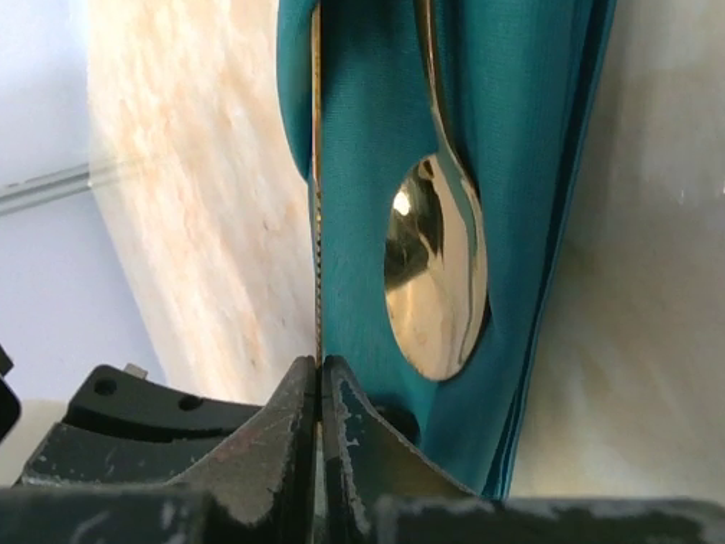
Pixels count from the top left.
For this image, determine the depth of the surface at (230, 426). I need it in inches. A rough figure will do. Write numbers in words.
eight inches
For this image, determine the depth of the surface at (71, 161). I need it in inches. A rough figure will do. Write numbers in words.
thirty-two inches
For this image, determine the depth of the surface at (120, 118). I need it in inches. A rough figure will do. Write numbers in words.
eighteen inches
For this image, determine the depth of the surface at (324, 386). I need it in inches. A rough figure will do. Write numbers in words.
five inches
For this image, determine the depth of the surface at (69, 320). I need it in inches. A rough figure will do. Write numbers in words.
thirty-four inches
For this image, determine the depth of the surface at (463, 10). I need it in inches. A rough figure will do. Write numbers in words.
four inches
In this picture, how far from the camera is the surface at (560, 406)? I need it in inches. A rough figure will do. Write numbers in words.
five inches
